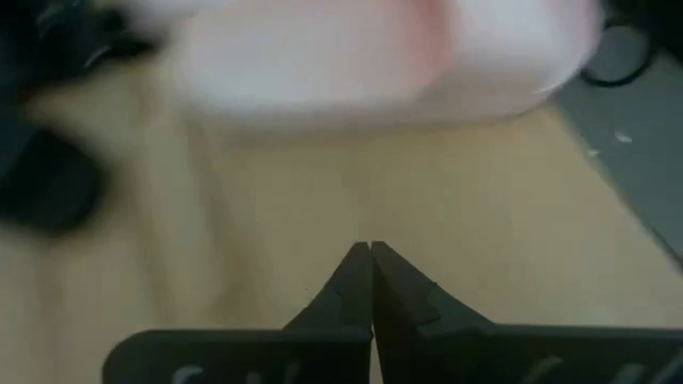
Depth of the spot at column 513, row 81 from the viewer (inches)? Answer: 8 in
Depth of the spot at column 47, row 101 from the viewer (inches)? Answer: 15 in
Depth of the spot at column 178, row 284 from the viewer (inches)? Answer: 12 in
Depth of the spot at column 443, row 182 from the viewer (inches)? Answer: 9 in
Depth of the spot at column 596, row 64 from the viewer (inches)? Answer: 59 in
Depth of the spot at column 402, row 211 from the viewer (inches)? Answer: 13 in
